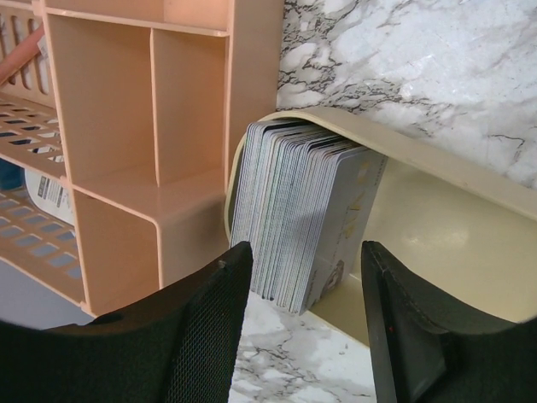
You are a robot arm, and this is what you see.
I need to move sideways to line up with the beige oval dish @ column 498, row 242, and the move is 9.4 cm to the right.
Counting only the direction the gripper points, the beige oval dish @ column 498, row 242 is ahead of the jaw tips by 2.0 cm.
